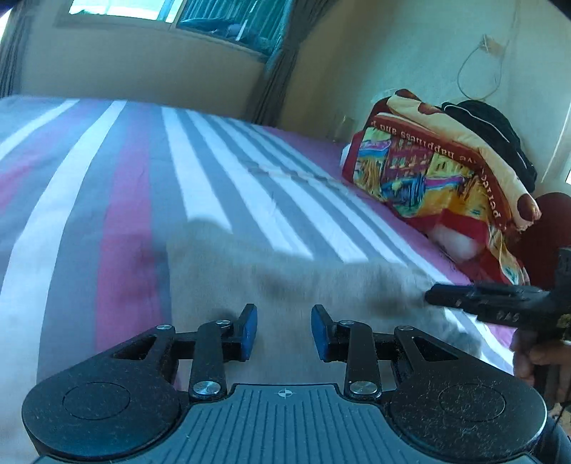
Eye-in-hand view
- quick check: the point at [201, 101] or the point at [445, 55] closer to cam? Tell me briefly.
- The closer one is the point at [445, 55].
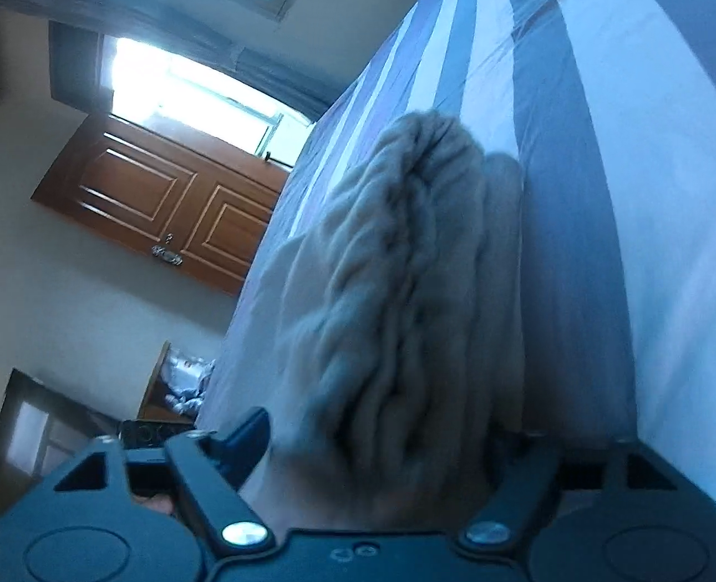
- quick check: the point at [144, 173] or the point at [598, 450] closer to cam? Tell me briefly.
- The closer one is the point at [598, 450].
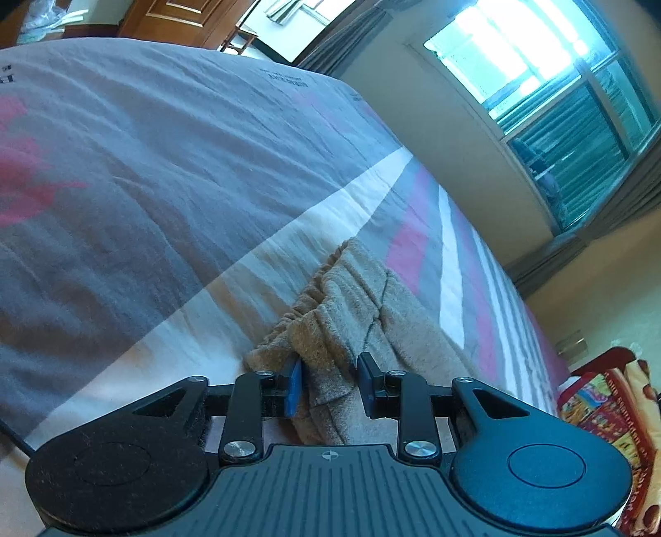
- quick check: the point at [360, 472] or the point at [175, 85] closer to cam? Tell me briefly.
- The closer one is the point at [360, 472].
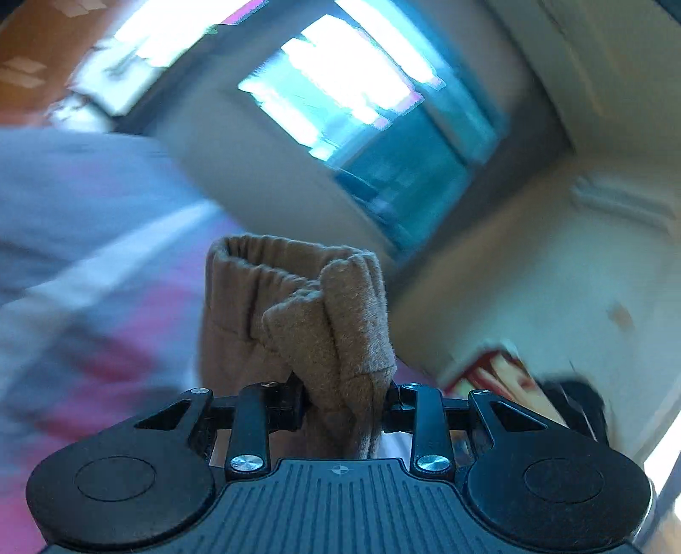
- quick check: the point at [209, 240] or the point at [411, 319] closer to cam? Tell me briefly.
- The closer one is the point at [209, 240].
